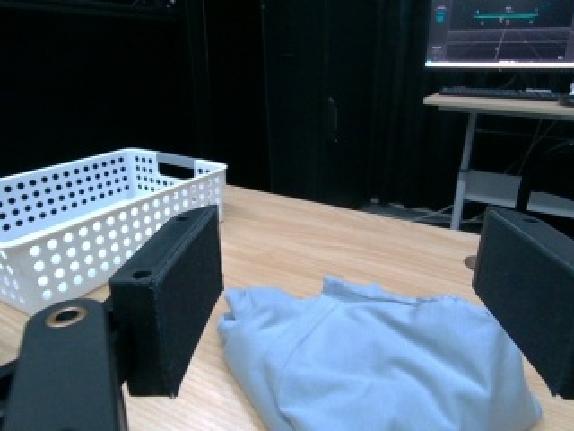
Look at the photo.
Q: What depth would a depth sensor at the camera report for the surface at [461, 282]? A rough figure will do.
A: 0.4 metres
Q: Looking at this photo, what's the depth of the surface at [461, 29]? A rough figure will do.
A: 1.6 metres
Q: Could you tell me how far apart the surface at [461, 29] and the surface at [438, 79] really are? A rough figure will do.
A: 0.4 metres
